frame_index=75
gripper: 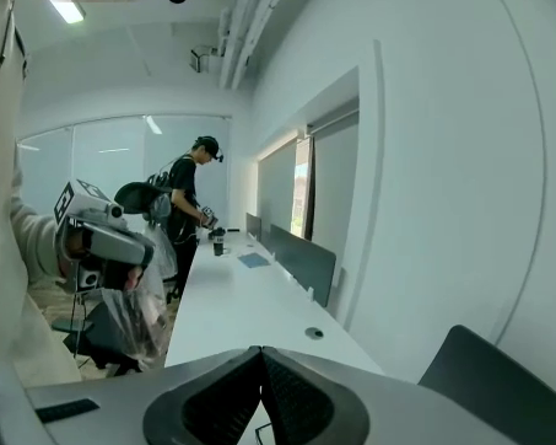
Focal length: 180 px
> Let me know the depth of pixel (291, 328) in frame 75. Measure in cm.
56.4
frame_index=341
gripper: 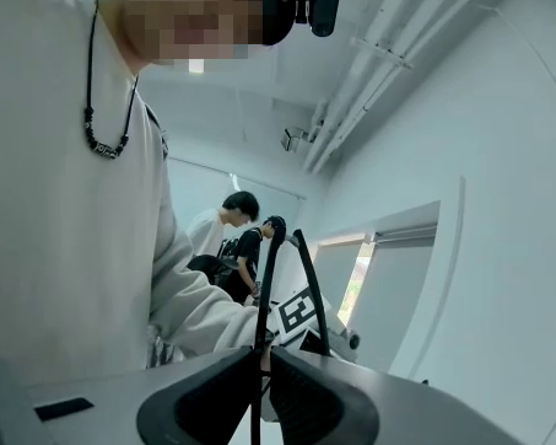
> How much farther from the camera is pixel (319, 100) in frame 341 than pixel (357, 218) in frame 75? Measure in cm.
118.6
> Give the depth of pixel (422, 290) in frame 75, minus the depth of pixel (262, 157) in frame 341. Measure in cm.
-212.7
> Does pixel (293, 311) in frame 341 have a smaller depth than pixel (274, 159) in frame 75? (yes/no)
yes
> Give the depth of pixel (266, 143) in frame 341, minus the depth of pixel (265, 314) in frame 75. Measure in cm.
192.2
